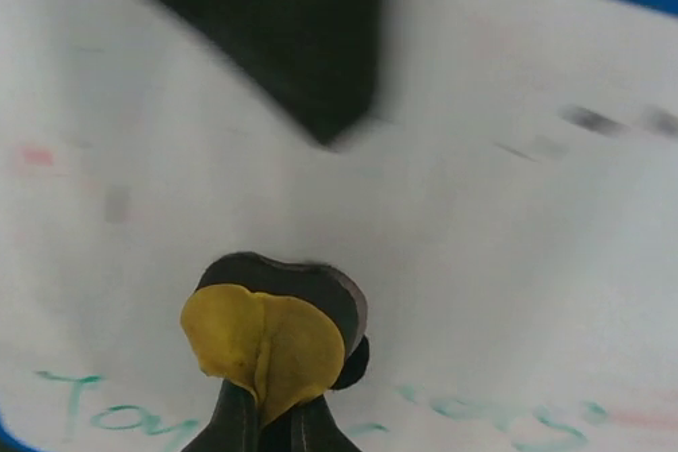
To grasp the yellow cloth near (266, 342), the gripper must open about 3 cm.
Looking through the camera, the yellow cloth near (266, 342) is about 12 cm away.
